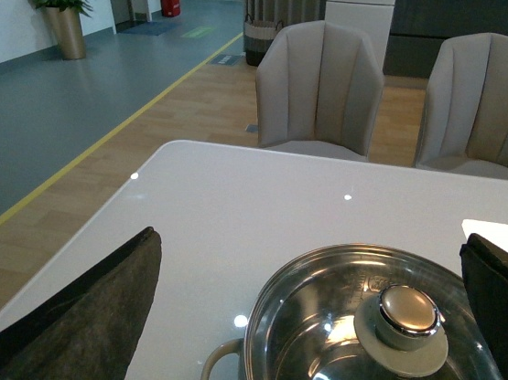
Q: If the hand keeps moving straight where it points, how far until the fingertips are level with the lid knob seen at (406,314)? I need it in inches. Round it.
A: about 4 inches
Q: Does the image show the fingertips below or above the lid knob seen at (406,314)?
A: above
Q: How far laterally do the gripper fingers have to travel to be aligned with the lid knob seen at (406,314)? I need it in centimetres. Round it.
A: 9 centimetres right
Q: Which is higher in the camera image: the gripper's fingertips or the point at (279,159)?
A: the point at (279,159)
